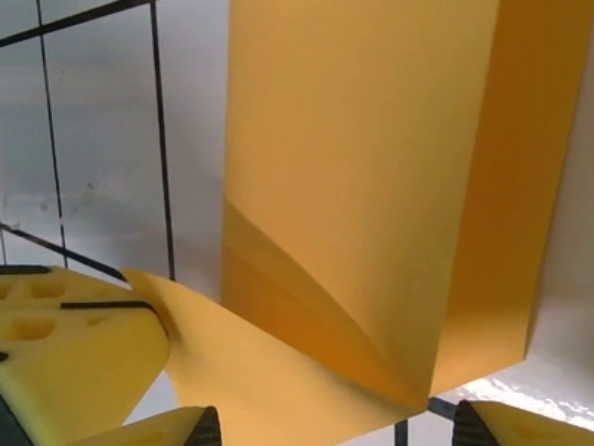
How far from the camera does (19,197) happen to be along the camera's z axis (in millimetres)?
317

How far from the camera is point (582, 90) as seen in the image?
92 millimetres

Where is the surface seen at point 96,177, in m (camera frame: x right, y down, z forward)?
(-0.080, -0.018, 0.238)

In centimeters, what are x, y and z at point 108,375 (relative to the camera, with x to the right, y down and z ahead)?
(-4.3, 3.5, 13.7)

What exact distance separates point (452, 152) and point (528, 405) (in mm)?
54

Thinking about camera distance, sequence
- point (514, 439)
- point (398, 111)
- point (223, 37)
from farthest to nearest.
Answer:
point (223, 37) → point (398, 111) → point (514, 439)

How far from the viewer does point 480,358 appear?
0.10m

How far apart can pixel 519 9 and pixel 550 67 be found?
0.01 meters

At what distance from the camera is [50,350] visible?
0.415 feet

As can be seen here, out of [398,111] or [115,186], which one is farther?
[115,186]

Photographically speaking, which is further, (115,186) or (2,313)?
(115,186)

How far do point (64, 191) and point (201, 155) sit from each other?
0.386 ft

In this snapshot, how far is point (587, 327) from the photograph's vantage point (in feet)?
0.32

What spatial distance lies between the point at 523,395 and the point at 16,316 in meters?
0.11

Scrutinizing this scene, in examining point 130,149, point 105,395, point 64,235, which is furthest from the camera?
point 64,235

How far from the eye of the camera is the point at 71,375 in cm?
13.0

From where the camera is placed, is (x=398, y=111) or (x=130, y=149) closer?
(x=398, y=111)

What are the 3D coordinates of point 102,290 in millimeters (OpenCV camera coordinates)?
(-51, 18, 156)

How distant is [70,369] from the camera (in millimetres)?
130

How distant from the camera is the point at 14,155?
314 millimetres

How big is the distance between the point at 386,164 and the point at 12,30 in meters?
0.26

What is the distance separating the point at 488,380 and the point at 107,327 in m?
0.09

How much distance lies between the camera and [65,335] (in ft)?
0.44
